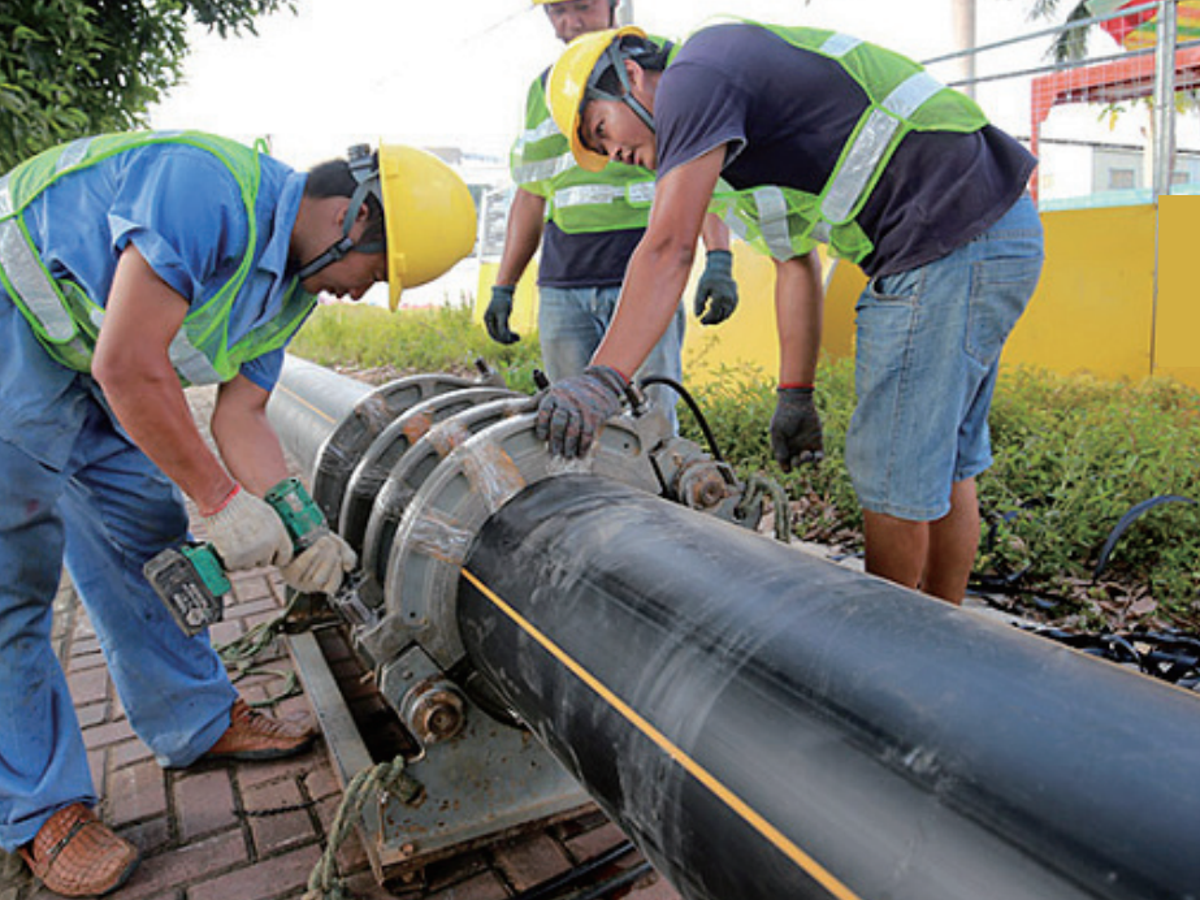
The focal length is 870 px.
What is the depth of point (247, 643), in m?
2.973
